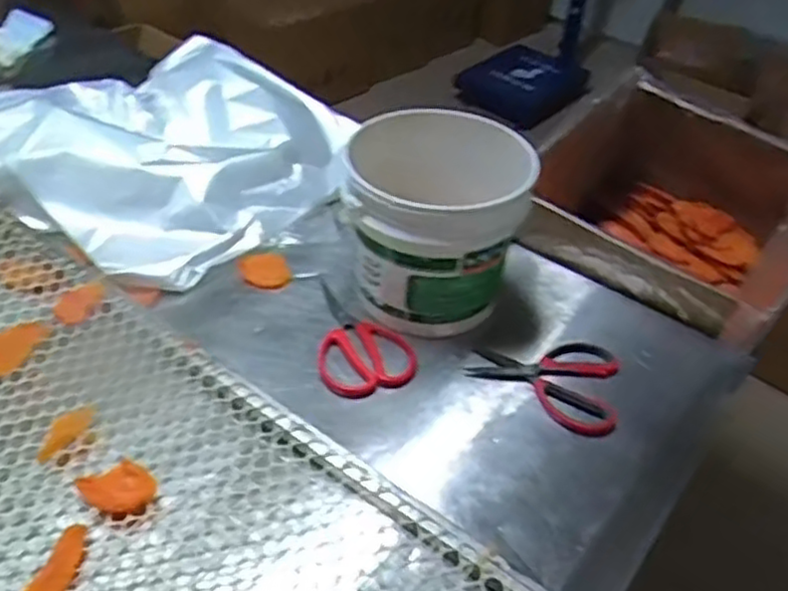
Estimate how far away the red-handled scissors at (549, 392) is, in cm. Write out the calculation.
Edges: (473, 350), (616, 427)
Actual size across the view ≈ 16.9 cm
Size in pixels = √((616 - 473)² + (427 - 350)²) = 162 px
Focal length ≈ 710 px
Depth = focal length × actual size / size in pixels = 710 × 16.9 / 162 = 74.1 cm
